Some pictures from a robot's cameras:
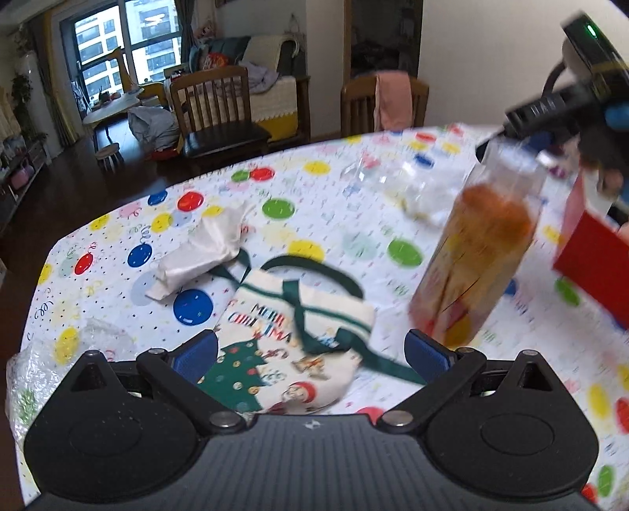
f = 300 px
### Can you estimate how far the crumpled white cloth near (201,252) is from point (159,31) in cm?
Estimated: 465.2 centimetres.

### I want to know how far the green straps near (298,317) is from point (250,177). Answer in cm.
That's roughly 29.3 centimetres.

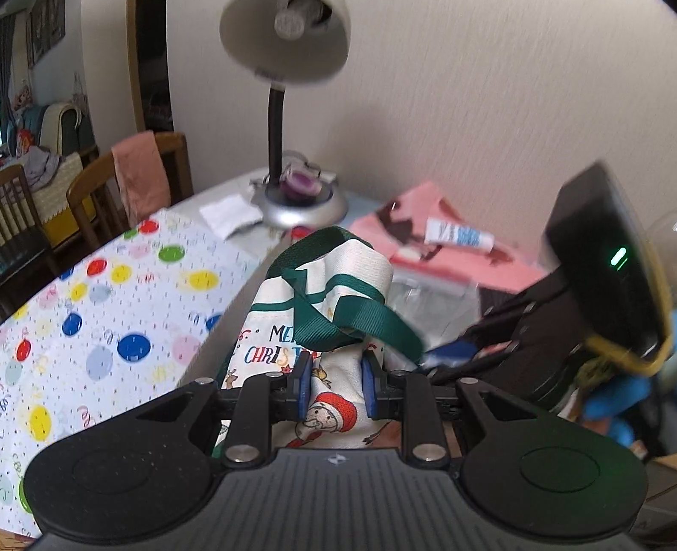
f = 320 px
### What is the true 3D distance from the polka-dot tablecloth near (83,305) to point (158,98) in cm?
Around 321.5 centimetres.

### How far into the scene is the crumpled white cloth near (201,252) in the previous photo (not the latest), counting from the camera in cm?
Around 32.2 centimetres.

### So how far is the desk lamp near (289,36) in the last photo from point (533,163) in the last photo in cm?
Best guess: 42.6 centimetres.

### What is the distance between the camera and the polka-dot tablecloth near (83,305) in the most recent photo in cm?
The polka-dot tablecloth near (83,305) in the most recent photo sits about 36.0 centimetres away.

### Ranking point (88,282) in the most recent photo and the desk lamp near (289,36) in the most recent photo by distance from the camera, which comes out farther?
My answer is point (88,282) in the most recent photo.

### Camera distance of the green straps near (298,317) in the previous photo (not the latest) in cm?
24.4 centimetres from the camera.

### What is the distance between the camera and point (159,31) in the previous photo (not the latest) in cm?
Somewhere near 284.3 centimetres.

